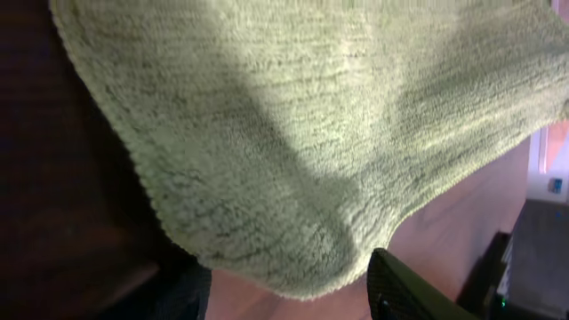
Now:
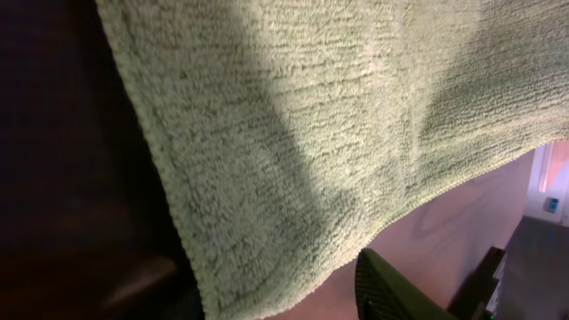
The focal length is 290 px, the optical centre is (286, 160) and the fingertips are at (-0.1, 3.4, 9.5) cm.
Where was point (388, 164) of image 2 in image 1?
[378, 160]
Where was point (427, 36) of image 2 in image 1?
[405, 36]
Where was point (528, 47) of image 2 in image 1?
[506, 40]
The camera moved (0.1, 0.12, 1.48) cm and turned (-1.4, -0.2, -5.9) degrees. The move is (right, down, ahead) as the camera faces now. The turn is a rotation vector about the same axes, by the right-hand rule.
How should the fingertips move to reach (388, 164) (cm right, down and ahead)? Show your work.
Match in image 1: (378, 160)
Lens distortion: small
Corrected for the turn = (378, 160) rotated by (1.4, 0.2, 5.9) degrees = (379, 162)
Shift in x = 379 - 388 = -9 px, too small to triangulate
Estimated depth ≈ 14.6 cm
Right of the camera = (x - centre x) * depth / focal length = (388 - 286) * 14.6 / 290 = 5.1 cm
Down from the camera = (y - centre y) * depth / focal length = (164 - 160) * 14.6 / 290 = 0.2 cm
From the fingertips = (right, down, depth) - fingertips = (5.1, 0.2, 14.6) - (-0.1, 3.4, 9.5) = (5.2, -3.2, 5.1) cm
Between the fingers? no
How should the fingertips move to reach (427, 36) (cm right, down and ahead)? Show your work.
Match in image 1: (405, 36)
Lens distortion: small, but the shift is too small to rely on once the turn is undone
Estimated depth ≈ 15.3 cm
Right of the camera ≈ 7.5 cm
Down from the camera ≈ -6.7 cm
From the fingertips = (right, down, depth) - fingertips = (7.5, -6.7, 15.3) - (-0.1, 3.4, 9.5) = (7.6, -10.1, 5.8) cm
Between the fingers? no
